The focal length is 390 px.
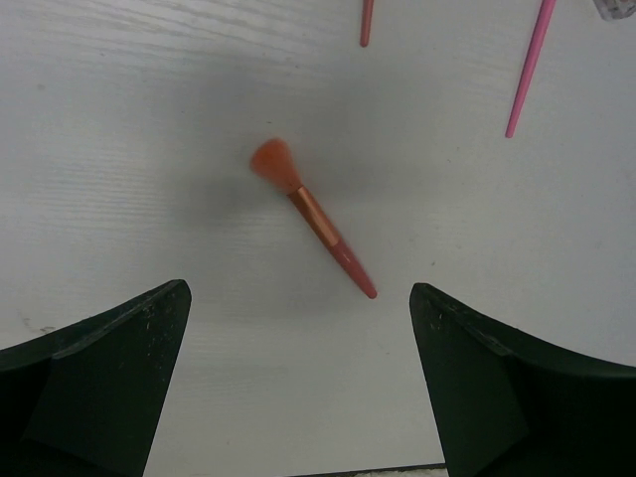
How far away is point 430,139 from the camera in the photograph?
21.7 cm

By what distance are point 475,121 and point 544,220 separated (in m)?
0.090

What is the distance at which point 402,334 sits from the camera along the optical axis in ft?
0.887

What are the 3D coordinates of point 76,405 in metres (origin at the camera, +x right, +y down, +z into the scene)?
(-0.050, 0.034, 0.080)

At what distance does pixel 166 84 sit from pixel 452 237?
0.604 feet

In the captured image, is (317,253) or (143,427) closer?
(143,427)

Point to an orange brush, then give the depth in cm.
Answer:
(313,218), 21.4 cm

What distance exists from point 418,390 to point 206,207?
0.211 meters

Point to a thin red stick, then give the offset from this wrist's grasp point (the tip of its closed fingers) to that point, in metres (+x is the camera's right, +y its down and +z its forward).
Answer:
(368,21), offset (0.031, -0.124, 0.035)

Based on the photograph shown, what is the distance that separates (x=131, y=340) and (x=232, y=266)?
0.119 meters

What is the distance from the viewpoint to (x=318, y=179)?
0.212 m

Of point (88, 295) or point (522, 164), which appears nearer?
point (88, 295)

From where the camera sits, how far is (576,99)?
0.743 feet

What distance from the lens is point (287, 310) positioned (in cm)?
24.2

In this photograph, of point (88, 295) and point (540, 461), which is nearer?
point (540, 461)

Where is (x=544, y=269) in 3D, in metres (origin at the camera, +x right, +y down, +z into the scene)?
(0.164, 0.018, 0.275)

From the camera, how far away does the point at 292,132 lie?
200mm

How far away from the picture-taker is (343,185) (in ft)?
0.711

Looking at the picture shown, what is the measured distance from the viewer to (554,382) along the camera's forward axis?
2.43 inches
